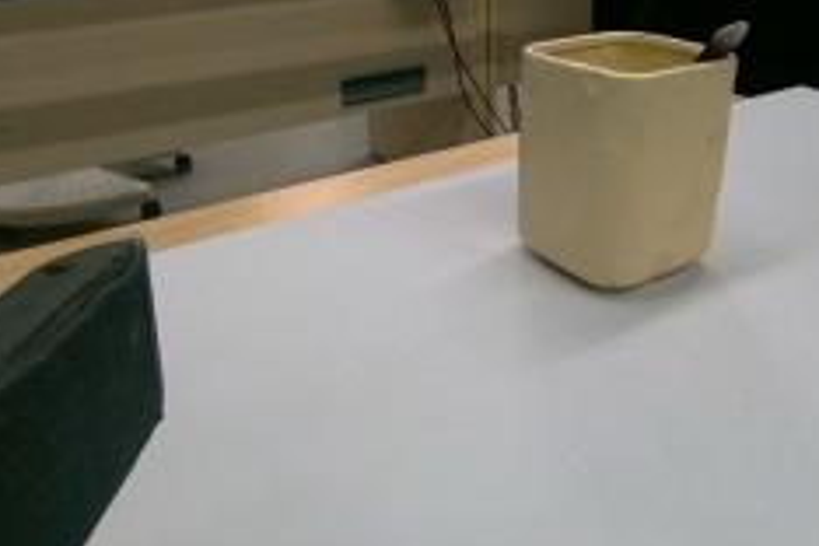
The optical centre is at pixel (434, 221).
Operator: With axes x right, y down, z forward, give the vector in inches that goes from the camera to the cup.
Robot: (3.3, -1.1, 13.2)
